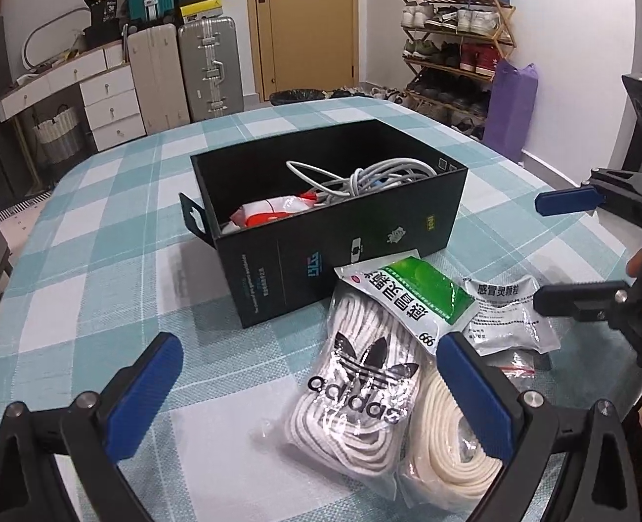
At what distance from the camera does the spot at pixel (240, 96) appear? A rough figure will do. -> Around 165 cm
Tell me the distance from the viewpoint to the spot at pixel (272, 419). A rough figure will do. -> Around 15 cm
How far is the spot at pixel (163, 95) from where the picture was taken? A rough figure will do. -> Around 143 cm
Camera-to-spot at pixel (76, 350) range? A rough figure will do. -> Around 16 cm
